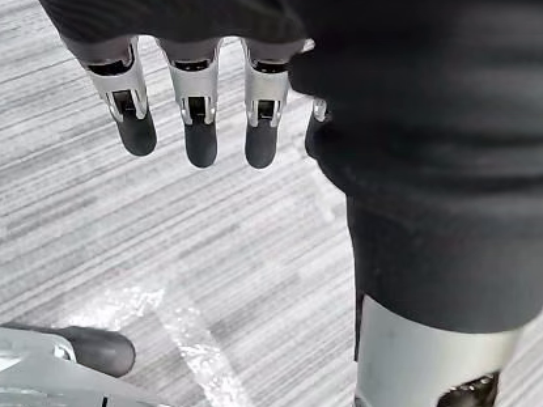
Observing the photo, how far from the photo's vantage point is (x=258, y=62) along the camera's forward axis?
152 millimetres

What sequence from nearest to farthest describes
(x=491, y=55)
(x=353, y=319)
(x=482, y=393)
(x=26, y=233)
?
(x=491, y=55) → (x=482, y=393) → (x=26, y=233) → (x=353, y=319)

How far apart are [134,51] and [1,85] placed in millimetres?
514

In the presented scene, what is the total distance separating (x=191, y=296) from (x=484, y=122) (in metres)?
0.518

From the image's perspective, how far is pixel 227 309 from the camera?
54.4 cm

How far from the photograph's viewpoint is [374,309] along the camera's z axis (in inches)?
2.94

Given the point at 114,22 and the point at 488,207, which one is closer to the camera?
the point at 488,207

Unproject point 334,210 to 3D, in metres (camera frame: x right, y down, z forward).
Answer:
(0.099, 0.012, 0.642)

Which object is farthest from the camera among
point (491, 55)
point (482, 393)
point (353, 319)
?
point (353, 319)

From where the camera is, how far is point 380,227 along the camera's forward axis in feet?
0.217

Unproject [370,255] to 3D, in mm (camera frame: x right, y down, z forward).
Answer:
(17, 9, 71)

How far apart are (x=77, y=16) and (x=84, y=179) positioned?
0.488m

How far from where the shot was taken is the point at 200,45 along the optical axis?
0.136 metres

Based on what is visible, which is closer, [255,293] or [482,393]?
[482,393]

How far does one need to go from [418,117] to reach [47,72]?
0.612 metres

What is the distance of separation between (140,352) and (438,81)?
0.525 metres

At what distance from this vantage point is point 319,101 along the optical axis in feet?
0.232

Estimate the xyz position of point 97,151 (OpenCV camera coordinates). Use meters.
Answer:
(-0.240, -0.071, 0.543)

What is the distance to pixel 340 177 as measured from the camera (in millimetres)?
67

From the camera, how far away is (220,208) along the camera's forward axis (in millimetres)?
579

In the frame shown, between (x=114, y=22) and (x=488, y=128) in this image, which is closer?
(x=488, y=128)

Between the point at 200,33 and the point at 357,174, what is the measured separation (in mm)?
50

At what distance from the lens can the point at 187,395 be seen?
496 millimetres
